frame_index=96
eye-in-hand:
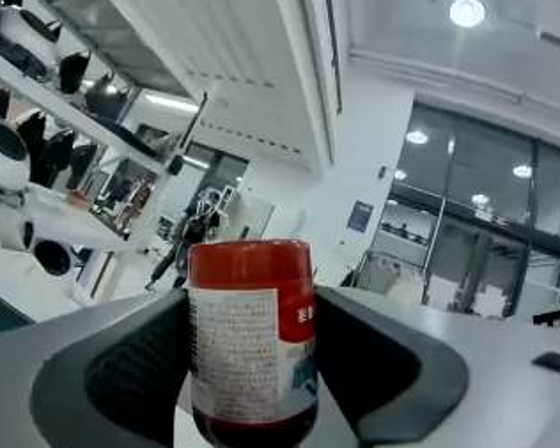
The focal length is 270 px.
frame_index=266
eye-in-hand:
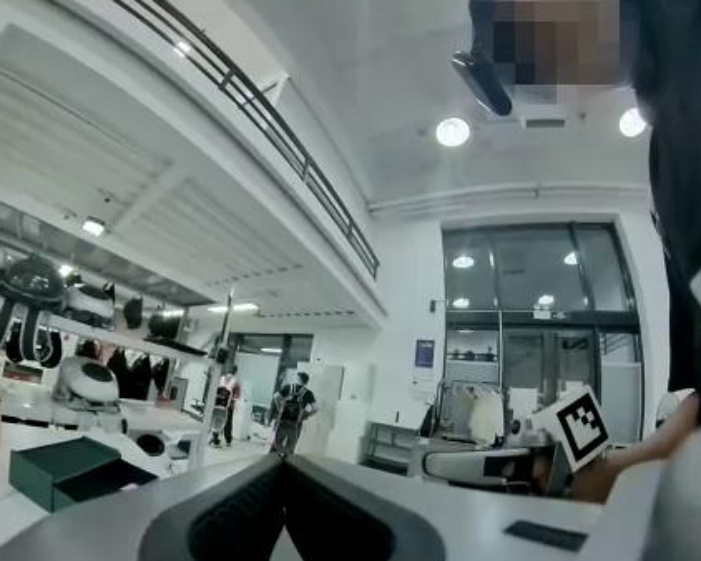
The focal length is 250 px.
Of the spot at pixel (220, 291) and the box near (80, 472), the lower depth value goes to the box near (80, 472).
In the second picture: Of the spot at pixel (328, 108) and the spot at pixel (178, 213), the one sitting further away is the spot at pixel (328, 108).
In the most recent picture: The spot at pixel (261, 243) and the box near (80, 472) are 276 centimetres apart.
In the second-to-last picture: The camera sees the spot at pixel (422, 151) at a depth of 437 centimetres.
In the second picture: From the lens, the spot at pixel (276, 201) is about 199 centimetres away.
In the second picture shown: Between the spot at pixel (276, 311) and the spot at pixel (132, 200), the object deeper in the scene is the spot at pixel (276, 311).
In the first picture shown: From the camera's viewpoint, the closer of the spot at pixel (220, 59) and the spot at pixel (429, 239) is the spot at pixel (220, 59).
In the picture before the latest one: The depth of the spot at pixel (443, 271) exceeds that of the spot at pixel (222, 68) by 136 centimetres.
